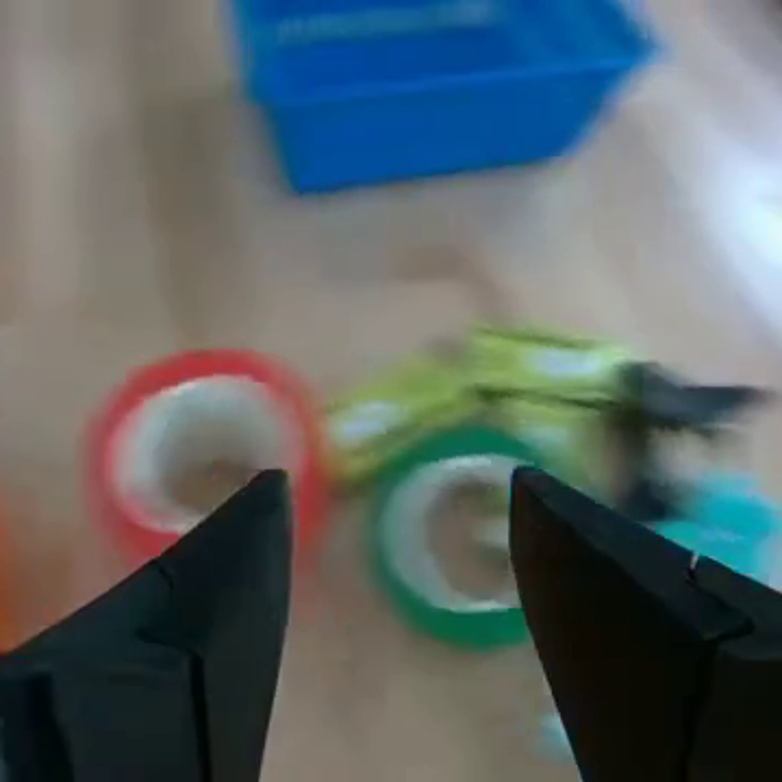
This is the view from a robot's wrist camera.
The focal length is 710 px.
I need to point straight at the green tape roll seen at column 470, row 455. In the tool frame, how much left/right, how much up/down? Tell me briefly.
The gripper should go 2.7 cm right and 4.3 cm down.
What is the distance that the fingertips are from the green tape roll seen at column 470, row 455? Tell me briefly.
12.0 cm away.
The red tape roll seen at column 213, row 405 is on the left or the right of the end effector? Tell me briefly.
My answer: left.
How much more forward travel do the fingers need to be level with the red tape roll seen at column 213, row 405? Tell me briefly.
Something like 9.1 cm.
